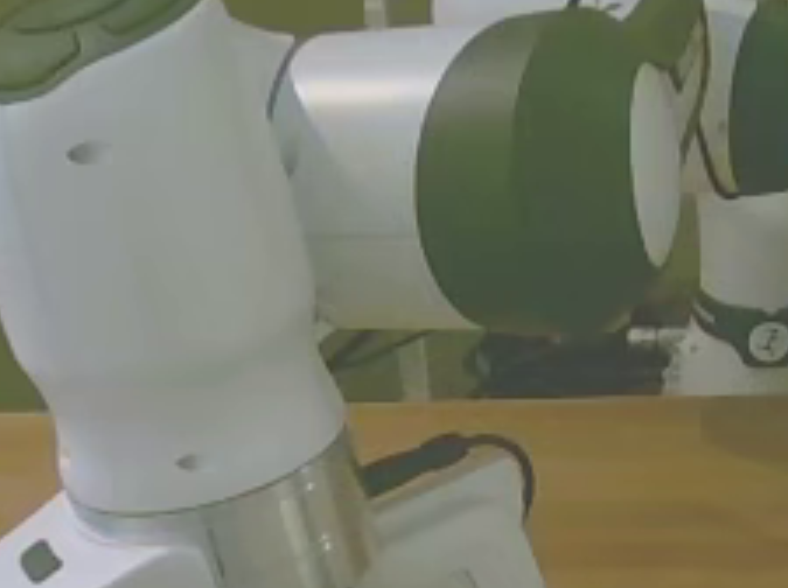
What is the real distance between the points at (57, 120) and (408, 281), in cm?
11.4
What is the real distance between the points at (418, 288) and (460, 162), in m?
0.05
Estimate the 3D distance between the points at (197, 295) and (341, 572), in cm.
9.9
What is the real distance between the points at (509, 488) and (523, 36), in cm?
16.1
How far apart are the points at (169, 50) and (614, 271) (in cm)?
13.6
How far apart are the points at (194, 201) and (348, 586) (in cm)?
14.3
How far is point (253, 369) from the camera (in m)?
0.37
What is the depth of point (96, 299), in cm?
34.7
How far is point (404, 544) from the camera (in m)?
0.45
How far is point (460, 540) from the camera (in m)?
0.46
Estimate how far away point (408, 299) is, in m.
0.42
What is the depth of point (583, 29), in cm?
38.8
